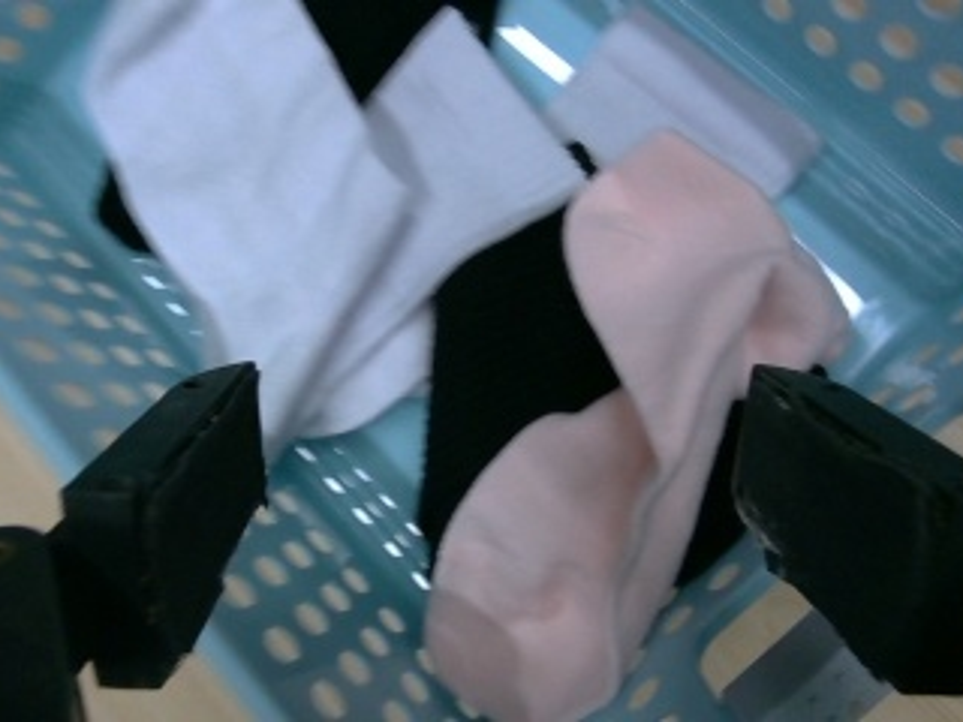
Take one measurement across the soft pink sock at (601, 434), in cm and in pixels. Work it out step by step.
Actual size ~ 15.0 cm
Edge pixels: (444, 678), (758, 193)
Size in pixels = sqrt((758 - 444)**2 + (678 - 193)**2) = 578 px
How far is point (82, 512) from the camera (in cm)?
6.3
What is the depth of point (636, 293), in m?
0.164
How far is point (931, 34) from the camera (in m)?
0.147
